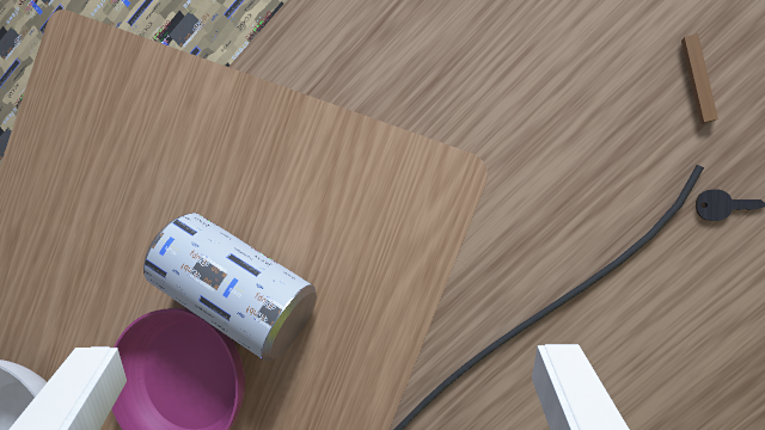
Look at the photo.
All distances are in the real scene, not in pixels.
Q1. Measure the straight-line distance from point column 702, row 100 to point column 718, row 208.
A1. 2.9 inches

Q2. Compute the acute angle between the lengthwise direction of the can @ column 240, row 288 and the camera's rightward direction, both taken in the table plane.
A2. 29 deg

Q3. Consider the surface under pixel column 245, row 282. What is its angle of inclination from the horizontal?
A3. 33 deg

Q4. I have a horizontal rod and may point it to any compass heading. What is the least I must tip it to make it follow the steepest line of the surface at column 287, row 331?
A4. 90 deg

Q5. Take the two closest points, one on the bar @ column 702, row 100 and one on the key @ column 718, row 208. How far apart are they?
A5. 1.8 inches

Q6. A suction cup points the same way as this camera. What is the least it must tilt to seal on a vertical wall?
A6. 76 deg

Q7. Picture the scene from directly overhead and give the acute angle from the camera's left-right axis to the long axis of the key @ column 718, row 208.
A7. 1 deg

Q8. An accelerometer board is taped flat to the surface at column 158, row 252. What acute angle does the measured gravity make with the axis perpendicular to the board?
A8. 4 deg

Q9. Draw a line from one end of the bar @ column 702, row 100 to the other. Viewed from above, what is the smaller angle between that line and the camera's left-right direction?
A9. 79 deg

